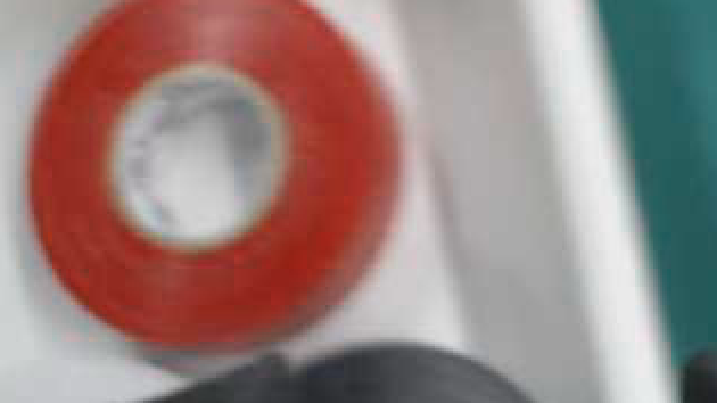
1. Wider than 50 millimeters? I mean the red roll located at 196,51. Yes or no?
yes
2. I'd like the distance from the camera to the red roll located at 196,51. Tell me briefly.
Along the camera's viewing axis, the red roll located at 196,51 is 28 centimeters out.
